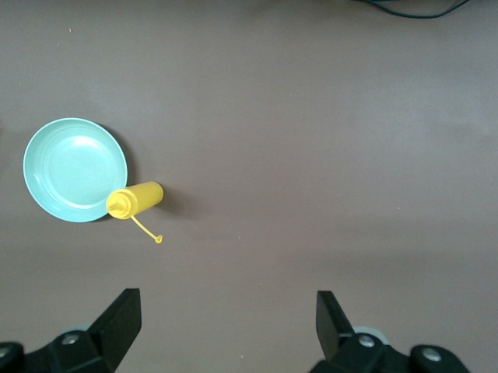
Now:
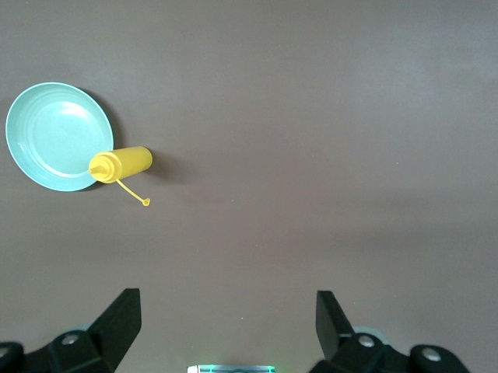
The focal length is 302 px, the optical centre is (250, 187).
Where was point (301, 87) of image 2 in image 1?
[309, 133]
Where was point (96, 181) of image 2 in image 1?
[108, 214]
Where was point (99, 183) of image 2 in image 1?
[112, 217]
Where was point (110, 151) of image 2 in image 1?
[127, 188]
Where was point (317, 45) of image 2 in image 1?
[326, 96]
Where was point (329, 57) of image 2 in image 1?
[336, 107]
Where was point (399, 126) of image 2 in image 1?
[401, 173]
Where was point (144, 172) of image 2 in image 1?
[155, 207]
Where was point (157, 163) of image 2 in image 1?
[168, 198]
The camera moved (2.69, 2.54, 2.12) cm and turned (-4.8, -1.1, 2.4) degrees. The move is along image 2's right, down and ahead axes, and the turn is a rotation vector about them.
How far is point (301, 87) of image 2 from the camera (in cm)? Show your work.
In image 1: (309, 133)
Lens distortion: small
Corrected for the turn = (309, 133) rotated by (4.8, 1.1, -2.4) degrees = (313, 104)
Disparity in y = 104 - 87 = 17 px
Pixels from centre = 104 - 187 = -83 px
Depth = (focal length × move down - pixels from centre × move ahead) / disparity = (302 × 2.54 - (-83) × 2.12) / 17 = (767.08 - (-175.96)) / 17 = 943.04 / 17 = 55.5 cm
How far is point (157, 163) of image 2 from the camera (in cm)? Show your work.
In image 1: (168, 198)
Lens distortion: small
Corrected for the turn = (168, 198) rotated by (4.8, 1.1, -2.4) degrees = (174, 176)
Disparity in x = 174 - 157 = 17 px
Pixels from centre = 174 - 250 = -76 px
Depth = (focal length × move right - pixels from centre × move ahead) / disparity = (302 × 2.69 - (-76) × 2.12) / 17 = (812.38 - (-161.12)) / 17 = 973.5 / 17 = 57.3 cm
